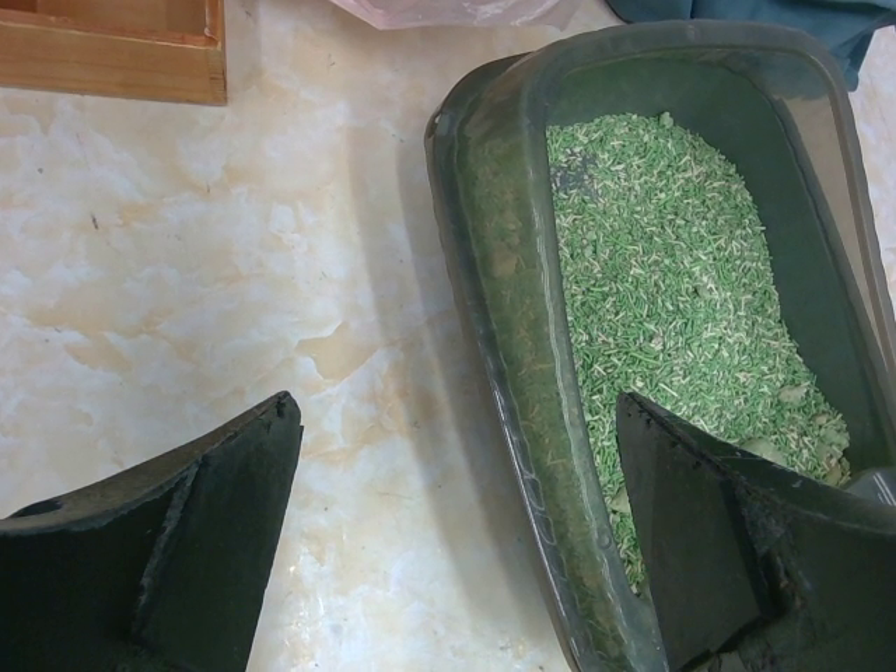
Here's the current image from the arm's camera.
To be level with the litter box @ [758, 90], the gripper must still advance 26 centimetres.
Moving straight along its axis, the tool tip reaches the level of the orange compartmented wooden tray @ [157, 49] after 18 centimetres.
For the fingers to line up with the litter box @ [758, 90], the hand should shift 19 centimetres right.
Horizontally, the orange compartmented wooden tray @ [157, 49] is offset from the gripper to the left.
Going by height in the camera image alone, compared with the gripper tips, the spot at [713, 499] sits lower.
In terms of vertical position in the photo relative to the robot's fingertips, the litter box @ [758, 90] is further up.
